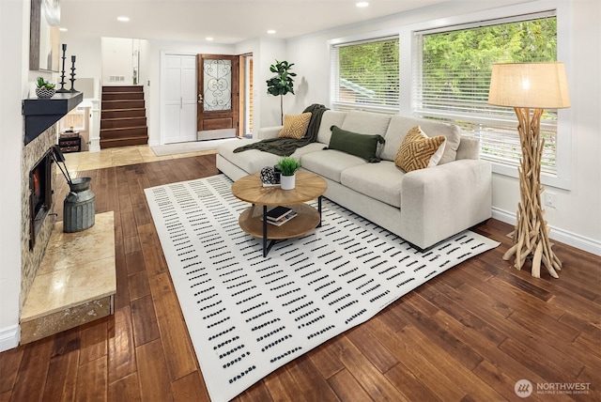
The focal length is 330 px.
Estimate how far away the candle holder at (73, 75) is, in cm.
292.0
